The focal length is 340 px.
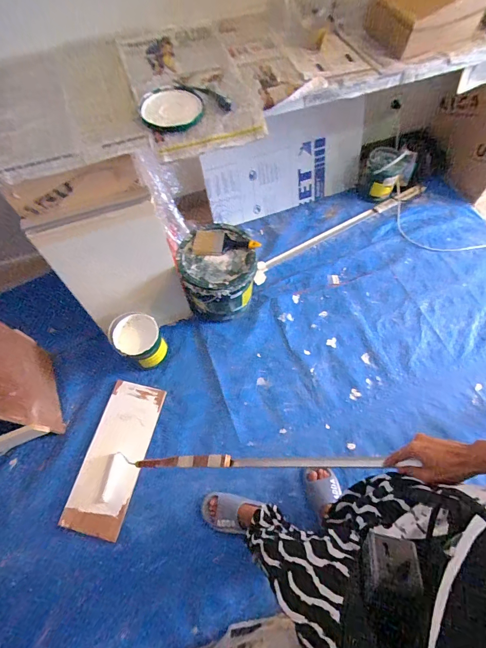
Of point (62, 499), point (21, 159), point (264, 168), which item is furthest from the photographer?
point (264, 168)

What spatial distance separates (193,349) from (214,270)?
40.5cm

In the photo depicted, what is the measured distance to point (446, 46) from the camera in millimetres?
1028

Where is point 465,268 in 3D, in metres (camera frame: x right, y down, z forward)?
(1.123, -0.282, 1.703)

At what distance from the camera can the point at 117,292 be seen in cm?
136.1

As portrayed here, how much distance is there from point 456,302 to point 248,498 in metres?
1.29

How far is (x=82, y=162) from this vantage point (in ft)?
2.89

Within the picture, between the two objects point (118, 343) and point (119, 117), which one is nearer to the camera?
point (119, 117)

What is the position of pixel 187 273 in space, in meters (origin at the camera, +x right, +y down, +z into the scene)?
(-0.211, -0.190, 1.276)

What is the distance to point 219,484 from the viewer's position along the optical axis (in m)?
1.26

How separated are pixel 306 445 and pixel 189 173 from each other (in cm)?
130.6

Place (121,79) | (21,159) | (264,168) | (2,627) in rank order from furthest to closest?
(264,168), (2,627), (121,79), (21,159)

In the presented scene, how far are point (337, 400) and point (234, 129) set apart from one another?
1.06 m

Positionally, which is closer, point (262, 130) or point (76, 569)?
point (262, 130)

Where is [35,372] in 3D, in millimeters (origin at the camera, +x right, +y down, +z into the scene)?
(-813, 190, 1317)

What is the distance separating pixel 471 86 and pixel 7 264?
2039 millimetres

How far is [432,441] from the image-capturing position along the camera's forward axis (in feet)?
1.87

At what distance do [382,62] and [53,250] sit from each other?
1.17 meters

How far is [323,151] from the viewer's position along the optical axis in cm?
172.7

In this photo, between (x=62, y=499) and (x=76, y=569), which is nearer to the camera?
(x=76, y=569)

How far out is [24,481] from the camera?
4.369 ft

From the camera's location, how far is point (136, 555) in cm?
121.3

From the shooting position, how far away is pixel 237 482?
1.26 m
